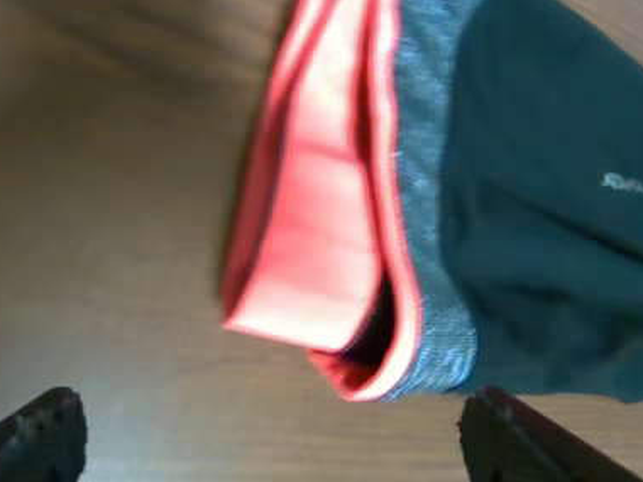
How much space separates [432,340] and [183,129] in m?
0.115

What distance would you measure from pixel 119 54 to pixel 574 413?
283mm

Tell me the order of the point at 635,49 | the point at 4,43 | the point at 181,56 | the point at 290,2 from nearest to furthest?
the point at 4,43 → the point at 181,56 → the point at 290,2 → the point at 635,49

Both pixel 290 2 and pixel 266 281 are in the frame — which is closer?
pixel 266 281

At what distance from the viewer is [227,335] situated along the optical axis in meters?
0.205

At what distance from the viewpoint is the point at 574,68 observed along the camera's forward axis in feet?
0.901

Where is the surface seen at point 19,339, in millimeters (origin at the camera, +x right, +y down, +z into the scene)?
(-96, 31, 169)

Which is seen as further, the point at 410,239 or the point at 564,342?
the point at 564,342

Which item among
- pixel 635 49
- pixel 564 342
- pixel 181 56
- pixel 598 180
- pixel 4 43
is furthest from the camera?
pixel 635 49

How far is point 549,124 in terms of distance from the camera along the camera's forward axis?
275 millimetres

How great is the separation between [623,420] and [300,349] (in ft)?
0.708

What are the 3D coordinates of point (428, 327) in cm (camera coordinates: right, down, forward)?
(3.6, 2.9, 19.0)

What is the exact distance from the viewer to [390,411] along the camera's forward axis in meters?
0.243

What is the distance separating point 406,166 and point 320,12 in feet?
0.221

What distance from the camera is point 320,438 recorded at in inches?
8.86

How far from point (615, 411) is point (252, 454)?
22.1 cm

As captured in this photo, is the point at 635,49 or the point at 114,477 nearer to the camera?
the point at 114,477

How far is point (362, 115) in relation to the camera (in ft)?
0.682

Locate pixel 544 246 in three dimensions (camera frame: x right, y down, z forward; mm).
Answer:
(104, 2, 268)

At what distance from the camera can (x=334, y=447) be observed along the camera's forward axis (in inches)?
8.99

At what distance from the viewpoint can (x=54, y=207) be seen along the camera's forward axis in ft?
0.571

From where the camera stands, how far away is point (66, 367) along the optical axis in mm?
176

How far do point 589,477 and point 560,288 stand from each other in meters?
0.228
